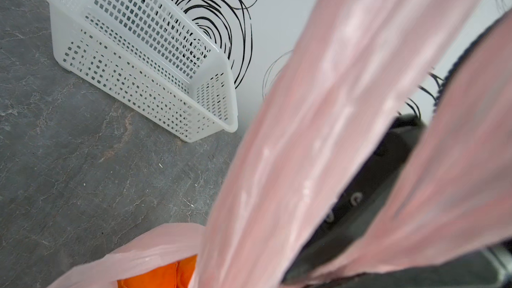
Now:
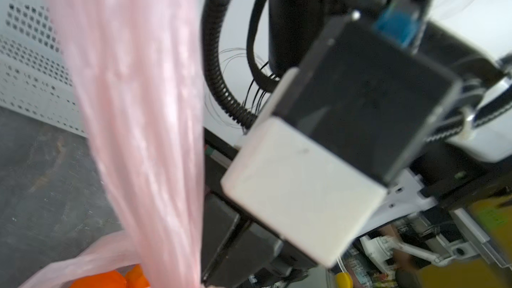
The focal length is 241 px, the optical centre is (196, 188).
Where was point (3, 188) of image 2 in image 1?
[78, 154]
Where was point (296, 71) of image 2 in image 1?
moved
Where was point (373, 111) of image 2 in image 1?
moved
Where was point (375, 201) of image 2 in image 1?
moved
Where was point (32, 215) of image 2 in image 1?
[99, 184]
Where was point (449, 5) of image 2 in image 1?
out of view
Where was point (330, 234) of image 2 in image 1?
moved
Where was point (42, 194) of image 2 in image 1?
[108, 166]
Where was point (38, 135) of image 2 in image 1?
[110, 111]
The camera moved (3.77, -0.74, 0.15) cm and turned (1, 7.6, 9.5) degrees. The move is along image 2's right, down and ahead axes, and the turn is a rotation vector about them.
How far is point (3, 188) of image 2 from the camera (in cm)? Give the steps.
In image 1: (78, 154)
Lens distortion: small
With the camera's turn undone = (78, 154) rotated by (-1, -7.6, -9.5) degrees = (32, 180)
Shift in x = 32 - 3 = 29 px
Pixels from centre = 32 - 196 = -164 px
Depth = (focal length × move right - pixels from centre × move ahead) / shift = (241 × 3.77 - (-164) × 0.15) / 29 = (908.57 - (-24.6)) / 29 = 933.17 / 29 = 32.2 cm
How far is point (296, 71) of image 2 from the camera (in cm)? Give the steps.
In image 1: it moved, so can't triangulate
Depth ≈ 5.6 cm
